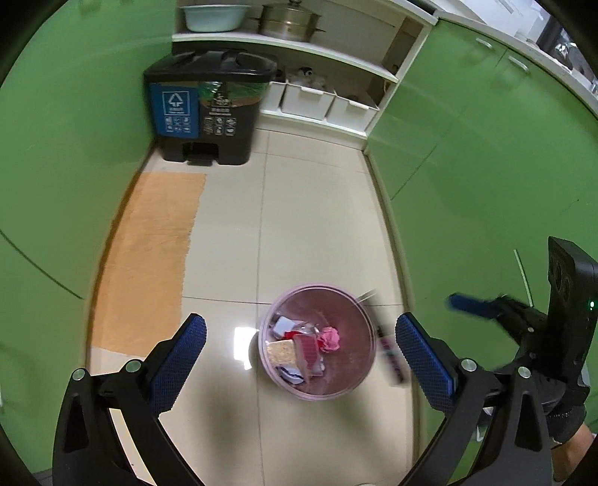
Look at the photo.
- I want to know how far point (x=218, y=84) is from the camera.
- Roughly 0.473 m from the viewpoint.
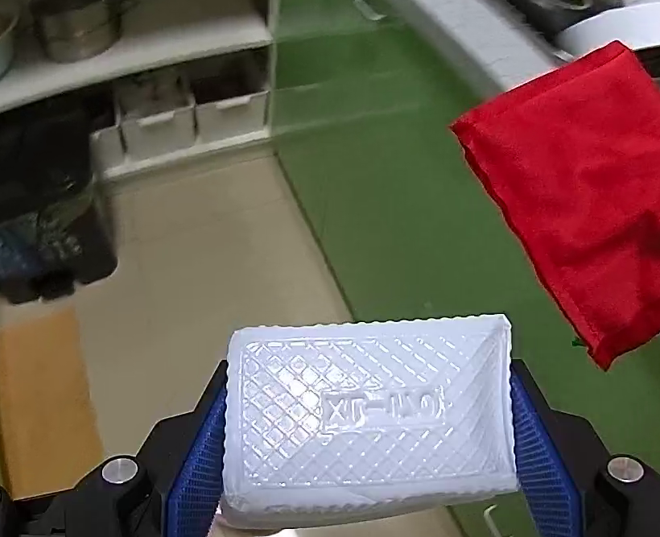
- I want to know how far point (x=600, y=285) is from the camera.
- Roughly 0.172 m from the viewpoint.
